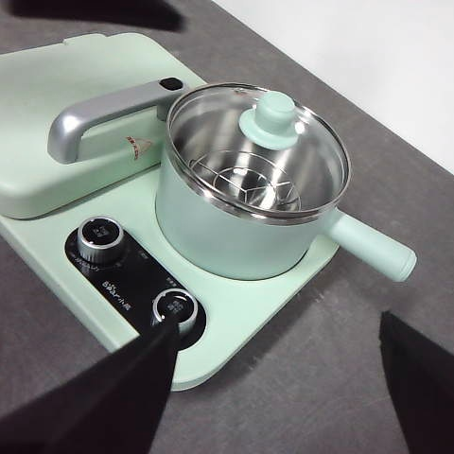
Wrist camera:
**Question:** Between saying the knob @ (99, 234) is on the photo's right and saying it is on the photo's left, which is the mistake, the first or the second?
**Answer:** the first

**Question:** Counting the mint-green small steamer and the knob, how many lie further left in the image than the knob: one or none?
**Answer:** none

